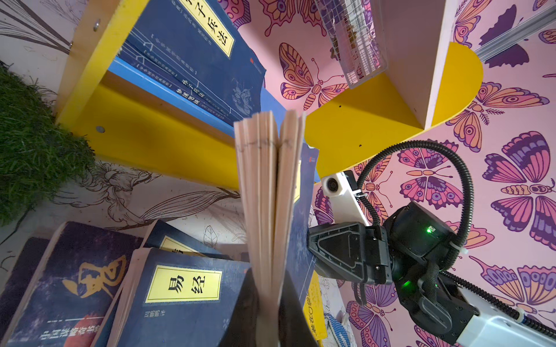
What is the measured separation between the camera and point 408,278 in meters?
0.278

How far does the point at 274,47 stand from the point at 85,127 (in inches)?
17.94

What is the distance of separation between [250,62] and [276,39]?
26.6cm

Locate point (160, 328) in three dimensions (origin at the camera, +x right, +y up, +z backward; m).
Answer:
(-0.102, -0.144, -0.188)

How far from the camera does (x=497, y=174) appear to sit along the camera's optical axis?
0.588 meters

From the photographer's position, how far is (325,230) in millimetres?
241

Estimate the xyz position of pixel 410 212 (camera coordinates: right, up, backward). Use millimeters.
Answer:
(206, -58, -280)

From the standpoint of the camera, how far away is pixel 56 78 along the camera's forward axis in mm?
251

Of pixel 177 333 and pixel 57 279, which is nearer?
pixel 57 279

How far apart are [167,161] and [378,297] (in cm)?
77.9

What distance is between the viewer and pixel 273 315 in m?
0.071

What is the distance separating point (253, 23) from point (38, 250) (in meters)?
0.522

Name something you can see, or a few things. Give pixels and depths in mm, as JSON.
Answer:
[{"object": "yellow title", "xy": [69, 285], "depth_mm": 158}]

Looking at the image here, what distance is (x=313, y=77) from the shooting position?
2.071 feet

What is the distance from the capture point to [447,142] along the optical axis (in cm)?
67.7

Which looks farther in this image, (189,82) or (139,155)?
(139,155)

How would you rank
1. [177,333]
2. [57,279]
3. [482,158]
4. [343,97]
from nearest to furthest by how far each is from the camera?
[57,279], [177,333], [343,97], [482,158]

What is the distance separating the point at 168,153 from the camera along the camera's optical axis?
1.086 ft
